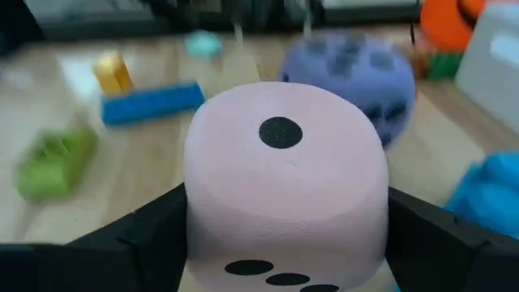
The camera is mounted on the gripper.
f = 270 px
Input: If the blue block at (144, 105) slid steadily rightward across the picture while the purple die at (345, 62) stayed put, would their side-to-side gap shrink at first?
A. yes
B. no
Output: A
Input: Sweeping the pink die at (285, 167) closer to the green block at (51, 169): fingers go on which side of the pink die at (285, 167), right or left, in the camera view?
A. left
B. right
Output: B
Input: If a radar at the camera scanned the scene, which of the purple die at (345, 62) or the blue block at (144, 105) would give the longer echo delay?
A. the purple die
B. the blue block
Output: B
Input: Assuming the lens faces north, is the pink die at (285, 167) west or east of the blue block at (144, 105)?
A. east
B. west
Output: A
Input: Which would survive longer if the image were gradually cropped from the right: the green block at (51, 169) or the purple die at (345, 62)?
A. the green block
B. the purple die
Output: A
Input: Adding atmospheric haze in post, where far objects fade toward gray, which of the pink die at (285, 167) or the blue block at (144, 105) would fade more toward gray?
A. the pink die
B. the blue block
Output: B
